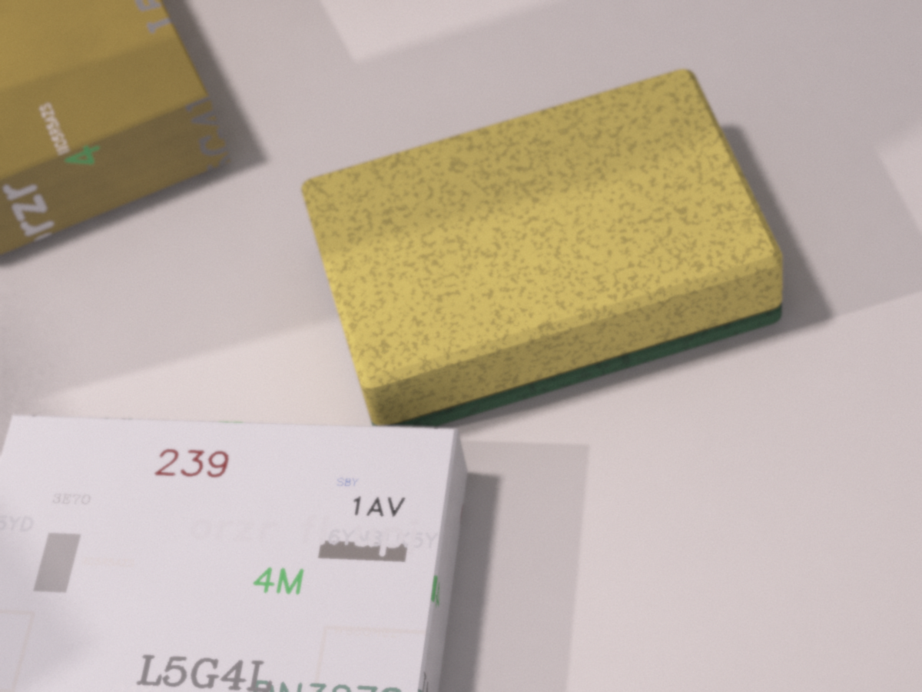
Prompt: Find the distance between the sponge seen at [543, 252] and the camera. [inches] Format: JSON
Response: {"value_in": 19.8}

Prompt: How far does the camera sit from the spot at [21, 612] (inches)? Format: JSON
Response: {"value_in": 18.5}

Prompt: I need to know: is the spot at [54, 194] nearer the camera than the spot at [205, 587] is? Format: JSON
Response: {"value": false}

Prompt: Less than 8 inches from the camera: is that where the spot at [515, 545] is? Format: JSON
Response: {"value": false}

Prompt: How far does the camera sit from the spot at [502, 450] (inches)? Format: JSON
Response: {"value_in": 19.8}

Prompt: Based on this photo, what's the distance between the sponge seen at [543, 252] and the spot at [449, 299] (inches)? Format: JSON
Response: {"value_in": 1.1}

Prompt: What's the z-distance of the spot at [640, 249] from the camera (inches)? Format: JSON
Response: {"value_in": 19.7}

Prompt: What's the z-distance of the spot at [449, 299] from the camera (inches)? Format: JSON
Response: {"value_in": 19.6}

